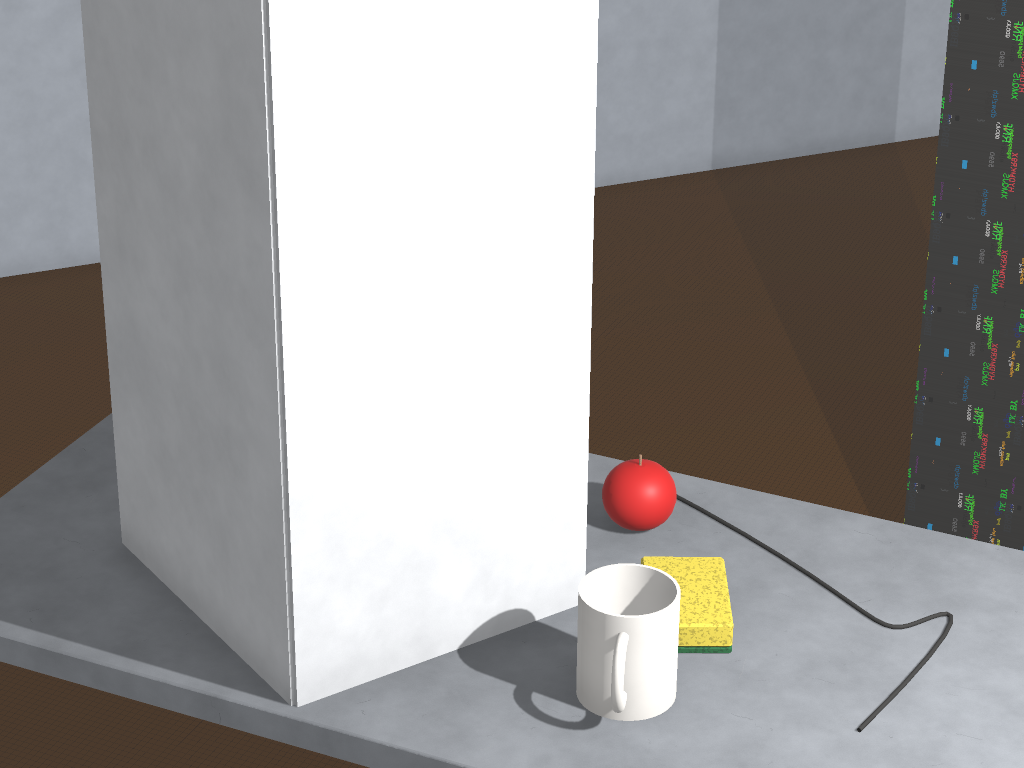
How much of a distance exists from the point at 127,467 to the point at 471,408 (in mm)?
369

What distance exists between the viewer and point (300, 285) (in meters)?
1.876

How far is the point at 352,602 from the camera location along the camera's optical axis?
203.0 centimetres

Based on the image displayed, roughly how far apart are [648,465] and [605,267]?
258.9 centimetres

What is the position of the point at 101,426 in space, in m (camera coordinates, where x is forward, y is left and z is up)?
(2.474, 0.411, -0.043)

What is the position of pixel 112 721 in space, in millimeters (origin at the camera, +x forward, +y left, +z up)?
(3472, 561, -474)

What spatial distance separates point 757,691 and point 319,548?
388mm

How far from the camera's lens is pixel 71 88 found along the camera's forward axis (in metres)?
4.680

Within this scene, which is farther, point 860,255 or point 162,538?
point 860,255

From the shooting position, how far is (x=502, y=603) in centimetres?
212.8

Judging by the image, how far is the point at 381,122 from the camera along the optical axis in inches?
73.24

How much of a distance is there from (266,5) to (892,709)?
2.553 ft

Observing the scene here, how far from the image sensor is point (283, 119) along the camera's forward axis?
180.9 centimetres

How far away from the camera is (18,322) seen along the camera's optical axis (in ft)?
15.137

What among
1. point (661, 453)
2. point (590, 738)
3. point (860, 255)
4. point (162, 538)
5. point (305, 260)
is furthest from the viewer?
point (860, 255)

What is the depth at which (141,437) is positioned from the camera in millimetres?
2167

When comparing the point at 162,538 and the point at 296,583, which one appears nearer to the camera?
the point at 296,583
